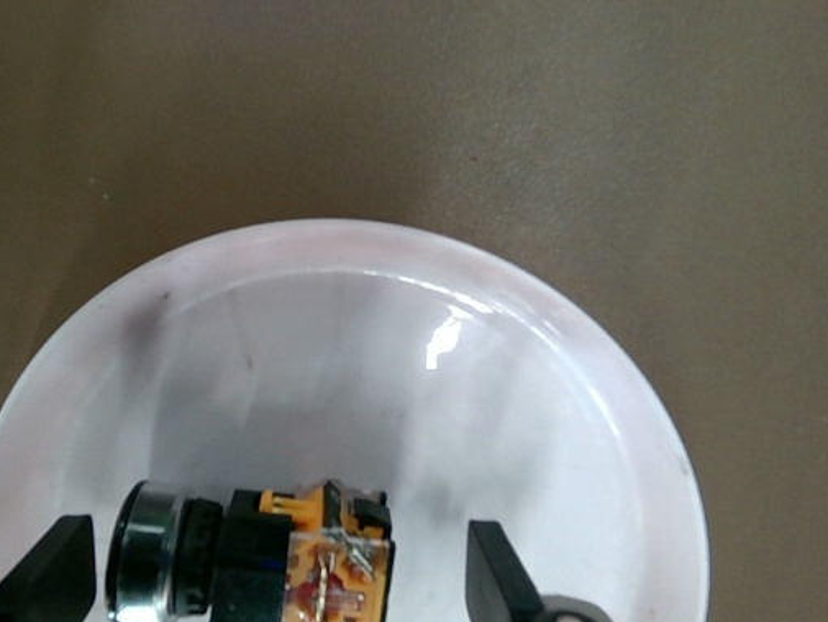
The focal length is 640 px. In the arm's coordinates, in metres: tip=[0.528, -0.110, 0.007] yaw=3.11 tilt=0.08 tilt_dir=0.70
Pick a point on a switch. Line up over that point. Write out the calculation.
Switch: pixel (294, 573)
Where the gripper would land: (286, 535)
Offset right in the picture: about 0.004 m
Offset up in the picture: about 0.000 m
Picture right, in the arm's axes = (cos(yaw), sin(yaw)) = (cos(3.11), sin(3.11)) = (-1.000, 0.032)
Picture up, in the arm's axes = (-sin(yaw), cos(yaw)) = (-0.032, -1.000)
Move = offset right * picture right + offset up * picture up = 0.004 * (-1.000, 0.032) + 0.000 * (-0.032, -1.000) = (-0.004, 0.000) m
Target = tip + move = (0.528, -0.110) + (-0.004, 0.000) = (0.524, -0.110) m
Distance to move = sqrt((-0.004)^2 + 0.000^2) = 0.004 m
Lined up already (within 0.02 m)? 0.004 < 0.02, so yes
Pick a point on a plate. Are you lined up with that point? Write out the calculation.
Plate: pixel (341, 353)
Where the gripper would land: (286, 535)
Offset right in the picture: about 0.015 m
Offset up in the picture: about 0.045 m
Picture right, in the arm's axes = (cos(yaw), sin(yaw)) = (cos(3.11), sin(3.11)) = (-1.000, 0.032)
Picture up, in the arm's axes = (-sin(yaw), cos(yaw)) = (-0.032, -1.000)
Move = offset right * picture right + offset up * picture up = 0.015 * (-1.000, 0.032) + 0.045 * (-0.032, -1.000) = (-0.016, -0.045) m
Target = tip + move = (0.528, -0.110) + (-0.016, -0.045) = (0.512, -0.155) m
Distance to move = sqrt((-0.016)^2 + (-0.045)^2) = 0.048 m
Lined up (within 0.02 m)? 0.048 >= 0.02, so no
